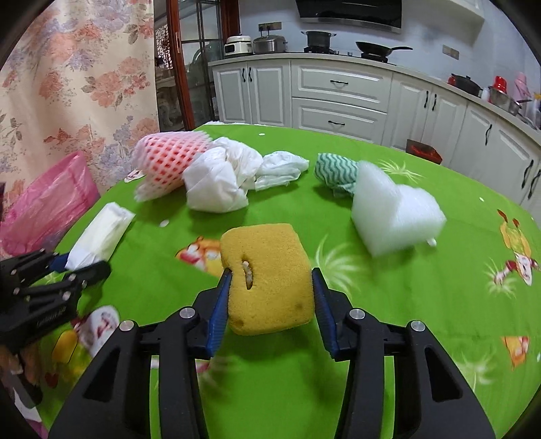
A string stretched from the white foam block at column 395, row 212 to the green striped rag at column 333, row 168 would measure 8.8 cm.
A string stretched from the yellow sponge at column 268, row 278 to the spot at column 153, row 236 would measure 14.2 cm.
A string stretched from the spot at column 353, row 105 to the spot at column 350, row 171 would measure 140.5 cm.
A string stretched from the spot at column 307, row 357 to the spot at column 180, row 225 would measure 16.4 cm.
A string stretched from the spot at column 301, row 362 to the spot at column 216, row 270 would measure 9.2 cm.
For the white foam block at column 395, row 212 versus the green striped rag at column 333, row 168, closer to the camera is the white foam block.
